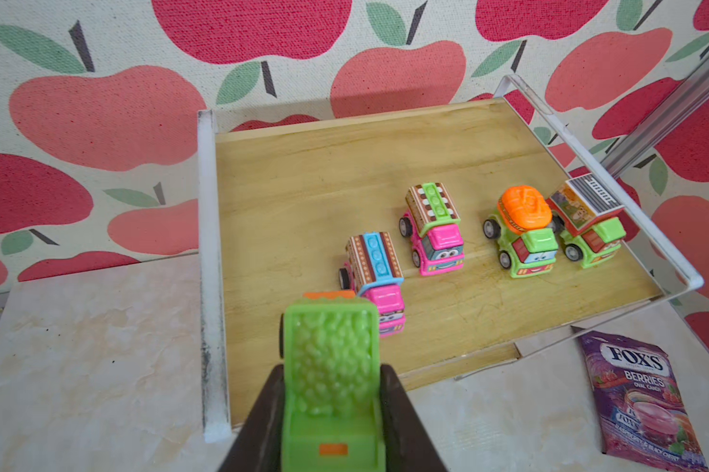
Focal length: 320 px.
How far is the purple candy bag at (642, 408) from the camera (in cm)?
48.0
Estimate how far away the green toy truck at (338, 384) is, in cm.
8.2
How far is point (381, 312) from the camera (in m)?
0.17
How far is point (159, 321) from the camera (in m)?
0.50
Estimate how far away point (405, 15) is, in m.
0.36
